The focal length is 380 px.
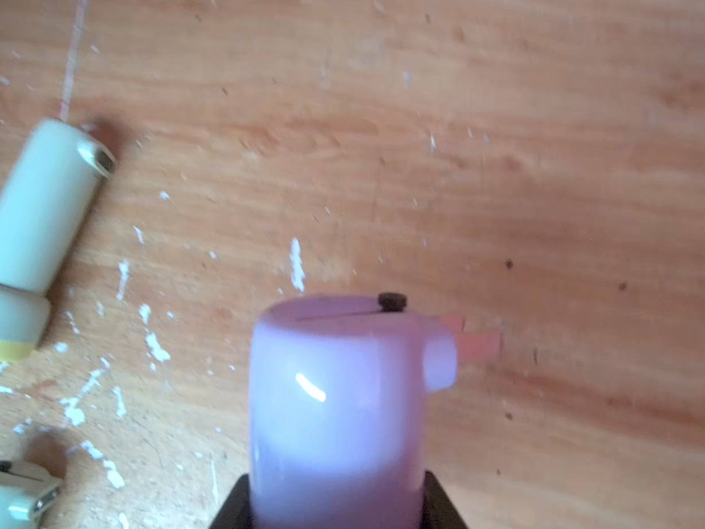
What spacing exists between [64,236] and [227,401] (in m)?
0.125

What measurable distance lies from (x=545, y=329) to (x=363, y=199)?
0.120 m

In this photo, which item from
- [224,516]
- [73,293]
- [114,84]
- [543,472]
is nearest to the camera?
[224,516]

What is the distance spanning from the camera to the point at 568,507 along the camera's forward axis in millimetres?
193

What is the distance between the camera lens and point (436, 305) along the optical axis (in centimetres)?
21.4

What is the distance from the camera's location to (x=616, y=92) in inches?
9.28

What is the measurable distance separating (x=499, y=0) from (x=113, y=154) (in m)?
0.260

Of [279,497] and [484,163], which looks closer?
[279,497]

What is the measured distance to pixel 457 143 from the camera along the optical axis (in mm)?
232

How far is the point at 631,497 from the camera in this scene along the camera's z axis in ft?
0.633

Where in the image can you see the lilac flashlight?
(333, 393)

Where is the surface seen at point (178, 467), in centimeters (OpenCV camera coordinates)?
(-9.5, 10.2, 20.0)

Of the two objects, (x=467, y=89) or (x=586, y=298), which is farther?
(x=467, y=89)

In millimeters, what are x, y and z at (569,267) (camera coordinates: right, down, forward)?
(119, 2, 216)

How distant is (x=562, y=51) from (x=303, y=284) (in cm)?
20.5

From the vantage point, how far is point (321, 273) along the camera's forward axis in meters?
0.219

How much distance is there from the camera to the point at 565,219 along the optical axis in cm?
22.2

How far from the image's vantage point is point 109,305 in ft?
0.719
